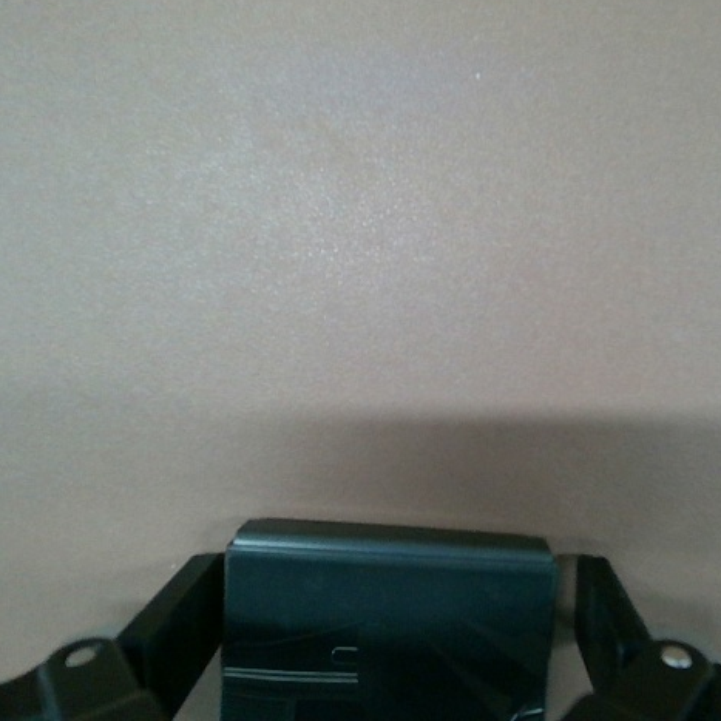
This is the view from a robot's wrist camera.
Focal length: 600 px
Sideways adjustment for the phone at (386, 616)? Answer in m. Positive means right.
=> -0.003
